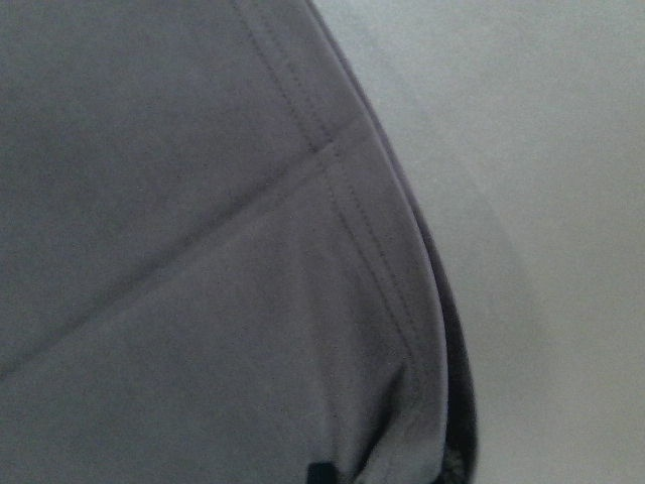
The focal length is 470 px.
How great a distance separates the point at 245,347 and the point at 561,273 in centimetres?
10.9

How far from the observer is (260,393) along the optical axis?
6.11 inches

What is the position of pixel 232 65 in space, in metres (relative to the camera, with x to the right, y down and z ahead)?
(-0.032, -0.061, 0.161)

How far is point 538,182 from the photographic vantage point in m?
0.156

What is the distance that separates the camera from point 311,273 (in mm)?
158

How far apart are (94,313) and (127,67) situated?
0.282ft

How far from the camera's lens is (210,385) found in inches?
6.16

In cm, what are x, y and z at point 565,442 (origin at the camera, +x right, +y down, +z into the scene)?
(8.0, 6.6, 15.3)

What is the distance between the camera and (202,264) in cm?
15.8

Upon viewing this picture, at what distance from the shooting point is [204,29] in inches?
6.37

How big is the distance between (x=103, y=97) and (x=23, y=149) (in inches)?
1.33

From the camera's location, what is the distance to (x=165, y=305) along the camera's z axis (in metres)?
0.158

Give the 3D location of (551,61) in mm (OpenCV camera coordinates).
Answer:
(77, -61, 158)

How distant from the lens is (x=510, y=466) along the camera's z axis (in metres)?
0.153

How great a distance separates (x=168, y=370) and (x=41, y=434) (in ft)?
0.159

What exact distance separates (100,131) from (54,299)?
6.0cm

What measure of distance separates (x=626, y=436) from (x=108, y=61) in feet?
0.709

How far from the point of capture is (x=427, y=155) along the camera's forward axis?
15.8 cm
